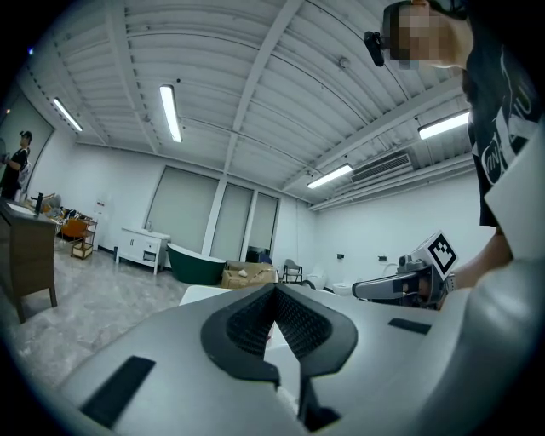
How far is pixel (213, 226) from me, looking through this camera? 320.3 centimetres.
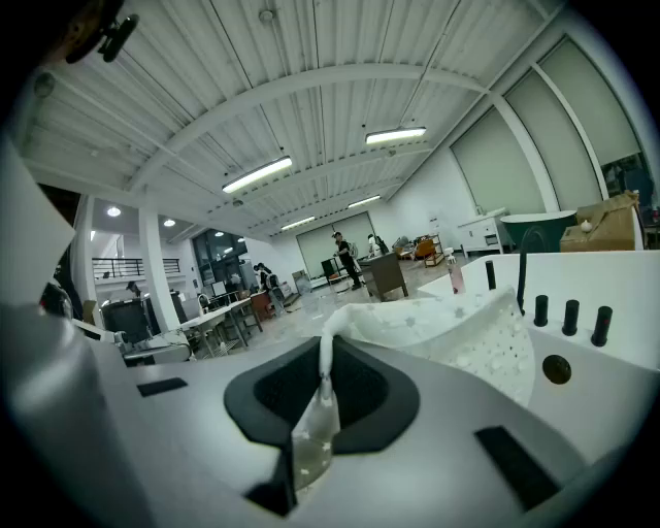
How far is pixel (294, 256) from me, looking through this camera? 543.4 centimetres.
